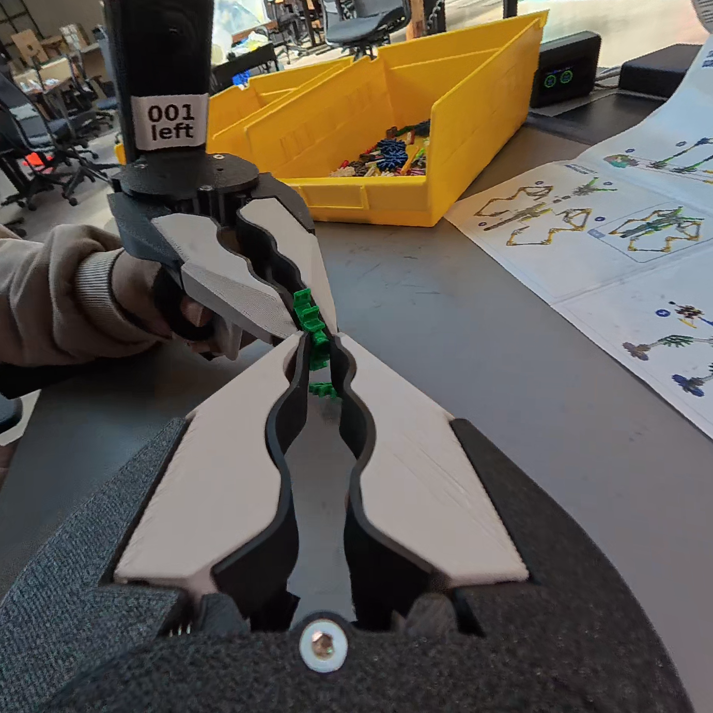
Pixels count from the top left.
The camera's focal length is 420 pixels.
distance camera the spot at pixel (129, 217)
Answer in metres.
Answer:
0.186 metres from the camera.
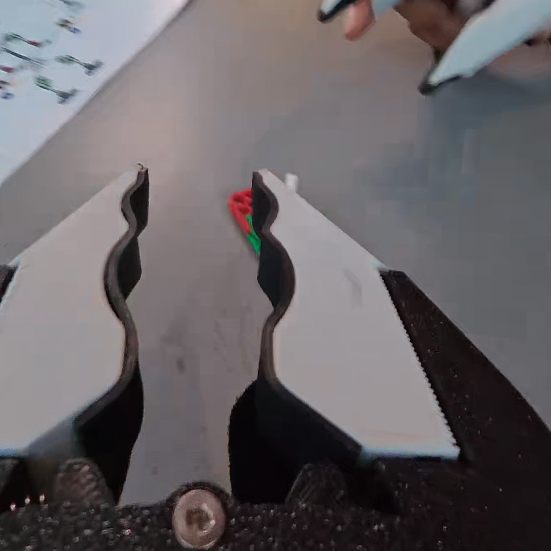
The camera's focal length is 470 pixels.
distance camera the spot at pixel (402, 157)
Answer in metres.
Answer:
0.287 metres from the camera.
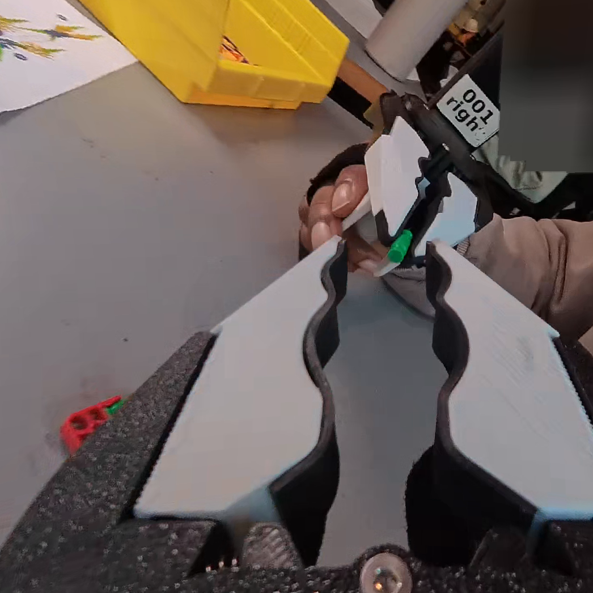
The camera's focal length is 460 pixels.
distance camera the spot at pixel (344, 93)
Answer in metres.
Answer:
0.703 metres from the camera.
